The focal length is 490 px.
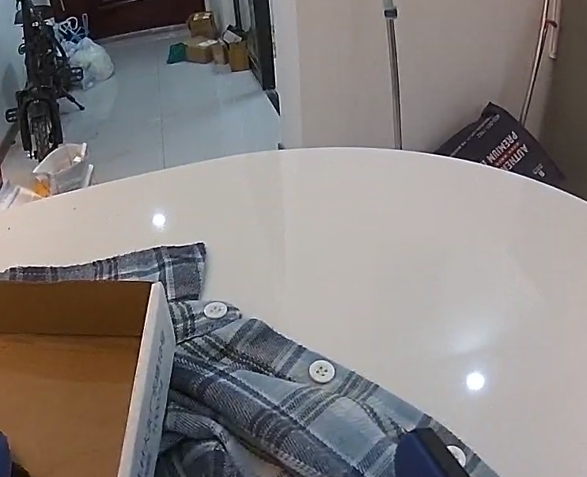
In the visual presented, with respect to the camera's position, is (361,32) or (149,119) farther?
(149,119)

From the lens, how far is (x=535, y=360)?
0.242 m

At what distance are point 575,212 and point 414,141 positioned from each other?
1.224m

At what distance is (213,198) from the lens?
358mm

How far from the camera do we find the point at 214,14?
3.226 m

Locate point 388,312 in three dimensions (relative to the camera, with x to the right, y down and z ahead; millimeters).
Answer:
(54, 41, 270)

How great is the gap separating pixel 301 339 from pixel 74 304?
11.8 centimetres

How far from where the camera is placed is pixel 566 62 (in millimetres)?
1409

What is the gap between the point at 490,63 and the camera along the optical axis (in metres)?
1.442

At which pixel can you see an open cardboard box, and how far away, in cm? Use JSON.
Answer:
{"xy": [145, 399], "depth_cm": 16.2}

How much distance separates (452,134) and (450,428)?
1495 millimetres

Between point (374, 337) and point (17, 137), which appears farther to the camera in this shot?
point (17, 137)

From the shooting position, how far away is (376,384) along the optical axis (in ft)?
0.740

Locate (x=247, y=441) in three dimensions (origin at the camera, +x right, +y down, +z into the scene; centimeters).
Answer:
(-1.6, 7.8, 17.7)

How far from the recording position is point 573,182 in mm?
1516

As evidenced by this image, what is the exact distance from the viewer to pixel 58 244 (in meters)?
0.319

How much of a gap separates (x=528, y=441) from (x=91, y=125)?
2.433m

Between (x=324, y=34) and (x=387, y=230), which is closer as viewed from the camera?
(x=387, y=230)
